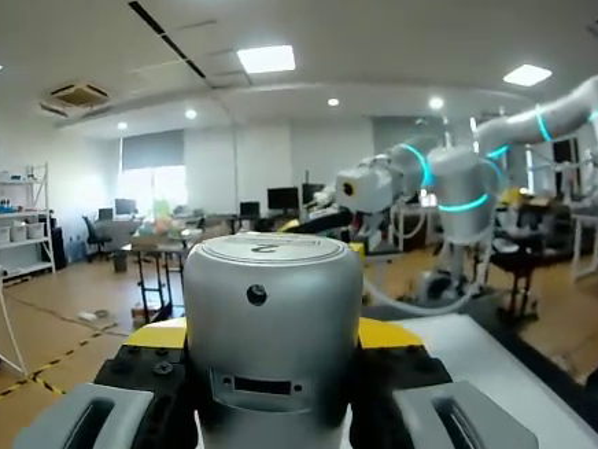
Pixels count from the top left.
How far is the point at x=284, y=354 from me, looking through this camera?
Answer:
0.07 m.
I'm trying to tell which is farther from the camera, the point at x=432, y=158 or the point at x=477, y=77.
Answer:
The point at x=477, y=77.
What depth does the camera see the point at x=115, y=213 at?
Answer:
4.92 m.
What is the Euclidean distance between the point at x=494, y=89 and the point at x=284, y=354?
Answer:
5.24 m.
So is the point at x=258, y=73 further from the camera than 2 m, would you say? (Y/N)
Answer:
Y.
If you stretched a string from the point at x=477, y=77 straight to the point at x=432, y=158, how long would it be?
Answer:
4.07 m.
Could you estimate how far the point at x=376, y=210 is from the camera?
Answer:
0.45 m.
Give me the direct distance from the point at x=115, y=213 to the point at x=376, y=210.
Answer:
5.81 m.
